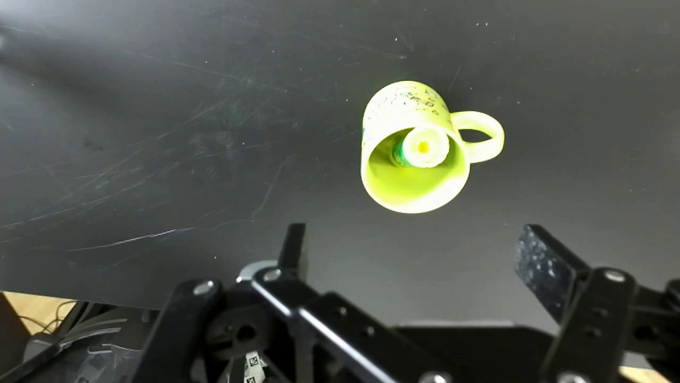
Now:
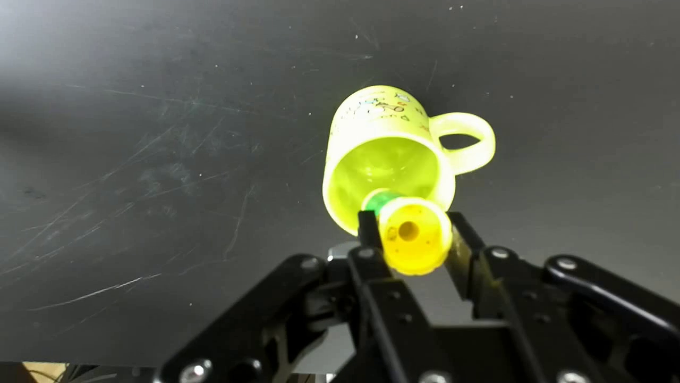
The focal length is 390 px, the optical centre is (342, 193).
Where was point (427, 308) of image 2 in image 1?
[422, 278]
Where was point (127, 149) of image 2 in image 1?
[182, 115]
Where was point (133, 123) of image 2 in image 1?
[192, 92]
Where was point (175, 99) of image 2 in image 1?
[233, 75]
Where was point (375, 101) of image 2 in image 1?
[409, 95]
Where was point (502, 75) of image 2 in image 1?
[513, 84]
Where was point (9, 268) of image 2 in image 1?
[56, 211]
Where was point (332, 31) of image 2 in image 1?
[377, 32]
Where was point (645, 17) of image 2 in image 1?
[635, 48]
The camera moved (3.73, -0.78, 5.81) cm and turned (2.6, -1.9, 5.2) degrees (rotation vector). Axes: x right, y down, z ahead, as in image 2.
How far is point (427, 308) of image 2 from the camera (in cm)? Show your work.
In image 1: (422, 278)
Lens distortion: small
With the camera's turn undone = (422, 278) rotated by (-2.6, 1.9, -5.2) degrees = (445, 289)
Disparity in y = 289 - 308 = -19 px
Pixels from centre = 289 - 193 = 96 px
Depth = (focal length * move down - pixels from centre * move ahead) / disparity = (390 * (-0.78) - 96 * 5.81) / (-19) = (-304.2 - 557.76) / (-19) = -861.96 / (-19) = 45.4 cm
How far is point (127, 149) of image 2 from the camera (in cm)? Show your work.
In image 1: (182, 115)
Lens distortion: small
With the camera's turn undone = (182, 115) rotated by (-2.6, 1.9, -5.2) degrees = (193, 148)
Disparity in x = 193 - 127 = 66 px
Pixels from centre = 193 - 342 = -149 px
Depth = (focal length * move right - pixels from centre * move ahead) / disparity = (390 * 3.73 - (-149) * 5.81) / 66 = (1454.7 - (-865.69)) / 66 = 2320.39 / 66 = 35.2 cm
